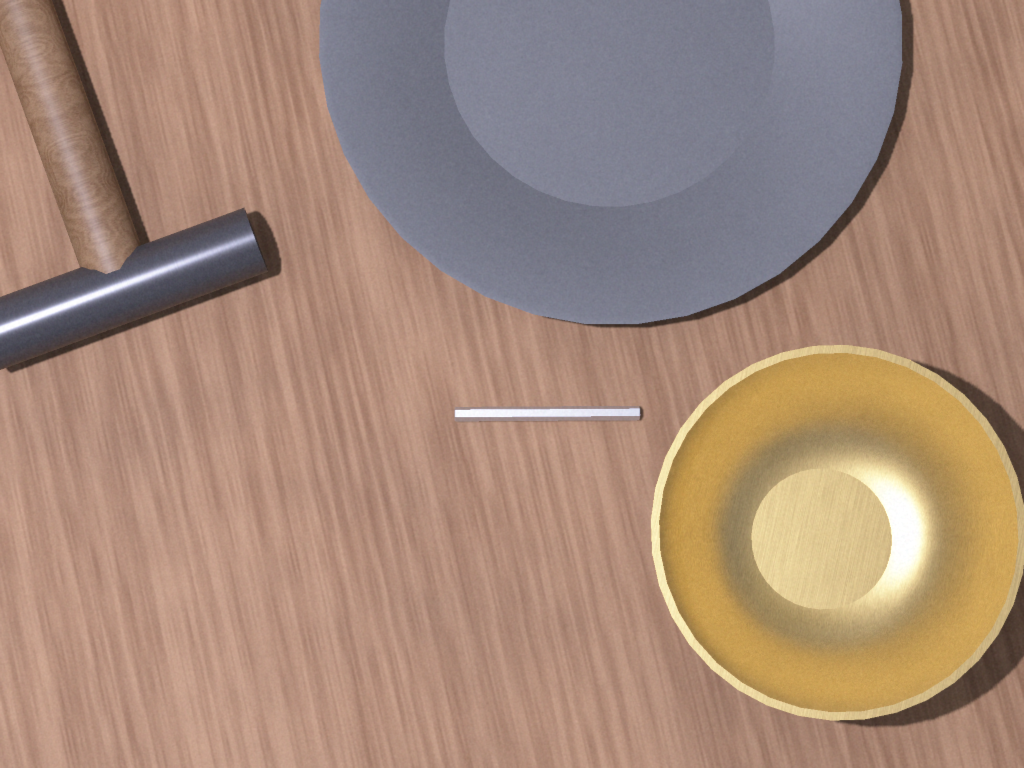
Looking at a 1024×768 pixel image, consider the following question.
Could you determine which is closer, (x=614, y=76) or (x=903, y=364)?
(x=903, y=364)

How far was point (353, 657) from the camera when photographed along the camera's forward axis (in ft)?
3.225

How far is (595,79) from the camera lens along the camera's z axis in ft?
3.303

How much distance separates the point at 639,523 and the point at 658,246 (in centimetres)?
10.8

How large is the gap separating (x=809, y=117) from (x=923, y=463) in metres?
0.142

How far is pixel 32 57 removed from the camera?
3.229ft

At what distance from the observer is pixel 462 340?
3.275ft

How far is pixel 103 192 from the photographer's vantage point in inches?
38.58

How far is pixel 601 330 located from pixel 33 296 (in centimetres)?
21.9

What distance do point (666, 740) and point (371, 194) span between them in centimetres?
23.9

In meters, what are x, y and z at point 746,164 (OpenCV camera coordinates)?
(0.092, -0.086, 1.001)

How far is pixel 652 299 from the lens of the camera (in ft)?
3.231

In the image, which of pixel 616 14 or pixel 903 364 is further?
pixel 616 14

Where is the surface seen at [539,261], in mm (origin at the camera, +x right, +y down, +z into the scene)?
(11, -47, 989)

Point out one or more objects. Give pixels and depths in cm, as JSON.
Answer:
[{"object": "bowl", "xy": [838, 532], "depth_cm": 98.6}]

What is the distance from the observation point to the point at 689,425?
94.2 centimetres

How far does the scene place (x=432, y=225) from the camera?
38.91 inches
